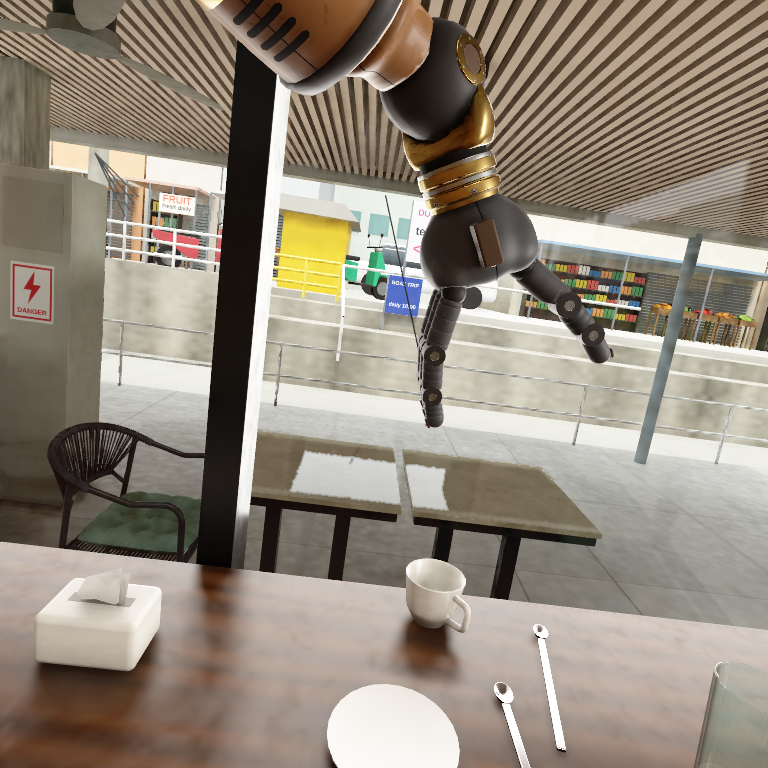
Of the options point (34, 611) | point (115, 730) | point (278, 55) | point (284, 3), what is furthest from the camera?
point (34, 611)

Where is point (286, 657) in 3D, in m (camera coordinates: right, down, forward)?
(-0.119, 0.334, 0.624)

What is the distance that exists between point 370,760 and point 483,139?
0.563 metres

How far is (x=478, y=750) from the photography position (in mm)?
534

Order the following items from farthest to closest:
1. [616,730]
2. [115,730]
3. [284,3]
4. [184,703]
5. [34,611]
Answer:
1. [34,611]
2. [616,730]
3. [184,703]
4. [115,730]
5. [284,3]

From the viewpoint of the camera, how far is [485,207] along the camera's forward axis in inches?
14.63

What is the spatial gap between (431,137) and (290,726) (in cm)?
57.4

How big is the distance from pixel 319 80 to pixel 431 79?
80 millimetres

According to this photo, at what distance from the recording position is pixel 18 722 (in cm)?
49.2

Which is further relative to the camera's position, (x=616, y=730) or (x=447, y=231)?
(x=616, y=730)

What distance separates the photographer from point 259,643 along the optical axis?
641mm

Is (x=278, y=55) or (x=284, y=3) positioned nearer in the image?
(x=284, y=3)

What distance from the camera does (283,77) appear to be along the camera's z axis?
12.64 inches

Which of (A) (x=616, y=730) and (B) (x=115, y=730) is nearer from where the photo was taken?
(B) (x=115, y=730)

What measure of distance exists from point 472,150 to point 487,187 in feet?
0.090

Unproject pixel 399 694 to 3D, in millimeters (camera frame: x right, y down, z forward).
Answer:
(18, 352, 580)

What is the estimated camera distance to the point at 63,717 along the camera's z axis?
1.654 ft

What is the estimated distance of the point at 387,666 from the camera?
63.4cm

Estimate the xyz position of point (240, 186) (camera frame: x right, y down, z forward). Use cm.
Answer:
(-19.4, -26.7, 69.0)

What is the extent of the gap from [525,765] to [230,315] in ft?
2.093

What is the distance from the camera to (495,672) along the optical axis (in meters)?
0.650

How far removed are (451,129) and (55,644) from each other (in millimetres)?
646

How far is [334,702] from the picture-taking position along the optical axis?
1.865ft
